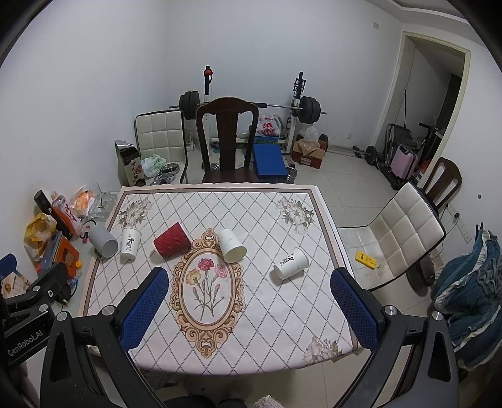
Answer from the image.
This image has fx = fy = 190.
Question: Nudge the white paper cup at (234, 251) a little rightward in the picture: are the white printed cup at (131, 237) and the white paper cup at (234, 251) then closer together or further apart? Return JSON.
Answer: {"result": "further apart"}

Question: From the camera's view, which side of the white printed cup at (131, 237) faces away from the white paper cup at (234, 251), right or left, so a sideways reach there won't hit the white paper cup at (234, 251)? Return JSON.
Answer: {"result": "left"}

